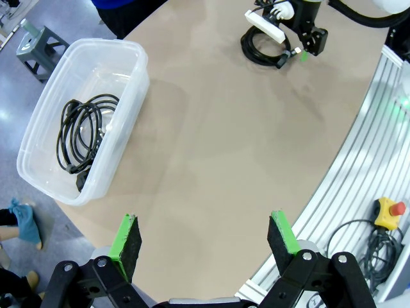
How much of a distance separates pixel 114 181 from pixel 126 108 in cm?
16.4

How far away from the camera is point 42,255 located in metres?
1.335

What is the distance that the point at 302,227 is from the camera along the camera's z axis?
561mm

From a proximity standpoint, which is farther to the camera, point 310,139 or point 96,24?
point 96,24

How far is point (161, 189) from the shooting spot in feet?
1.515

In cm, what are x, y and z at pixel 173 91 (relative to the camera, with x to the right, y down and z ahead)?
(-7.0, -14.8, 50.4)

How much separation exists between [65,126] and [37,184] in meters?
0.159

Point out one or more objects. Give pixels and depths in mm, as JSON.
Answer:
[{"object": "bin", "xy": [132, 84], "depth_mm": 396}]

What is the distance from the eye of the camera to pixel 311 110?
0.473 metres

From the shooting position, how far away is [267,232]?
43.0 centimetres

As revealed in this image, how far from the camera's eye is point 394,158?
57.4cm

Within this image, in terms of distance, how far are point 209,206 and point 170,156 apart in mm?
128

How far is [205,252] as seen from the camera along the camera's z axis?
1.413 feet

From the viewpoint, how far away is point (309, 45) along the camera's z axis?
1.292 feet

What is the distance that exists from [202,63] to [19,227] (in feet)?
5.302

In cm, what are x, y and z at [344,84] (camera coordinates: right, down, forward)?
(34.4, -18.0, 48.0)

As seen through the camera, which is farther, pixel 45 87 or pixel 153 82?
pixel 153 82

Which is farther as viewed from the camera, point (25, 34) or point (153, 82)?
point (25, 34)
